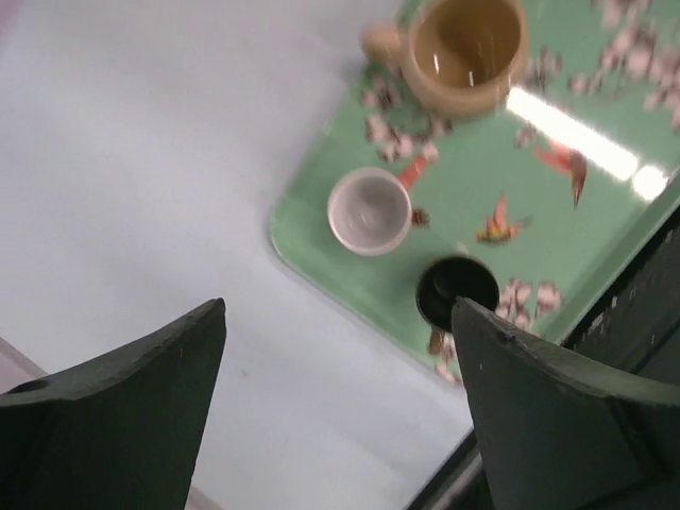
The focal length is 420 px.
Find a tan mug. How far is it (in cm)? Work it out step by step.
Pixel: (461, 55)
Endpoints: (368, 58), (527, 58)
Apparent span = 527 - 368 = 159 px
True span: about 13.4 cm
Distance = focal length * true span / apparent span = 420 * 13.4 / 159 = 35.4 cm
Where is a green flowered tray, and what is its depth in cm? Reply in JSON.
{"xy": [598, 92], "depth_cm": 37.8}
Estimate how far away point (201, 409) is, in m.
0.12
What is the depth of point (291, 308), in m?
0.46
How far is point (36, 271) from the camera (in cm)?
52.4
